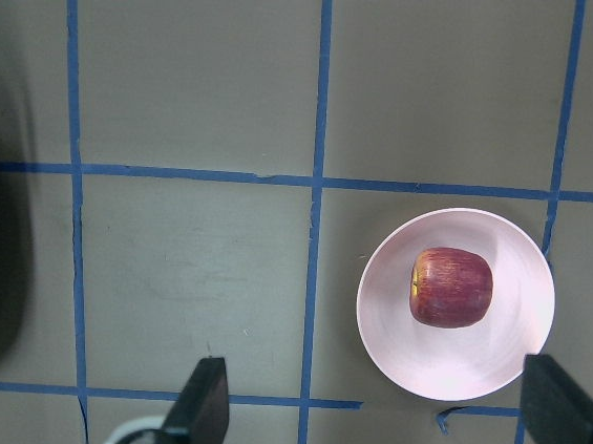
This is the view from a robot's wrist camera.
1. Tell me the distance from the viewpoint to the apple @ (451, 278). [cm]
Approximately 42.7 cm.
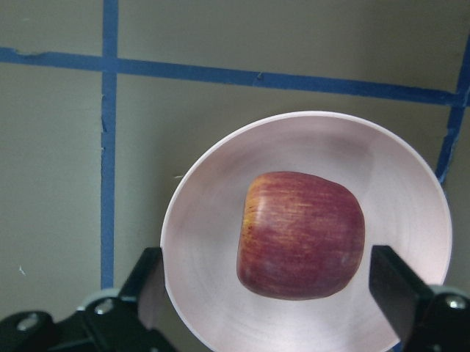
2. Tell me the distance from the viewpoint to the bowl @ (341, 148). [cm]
Approximately 23.0 cm.
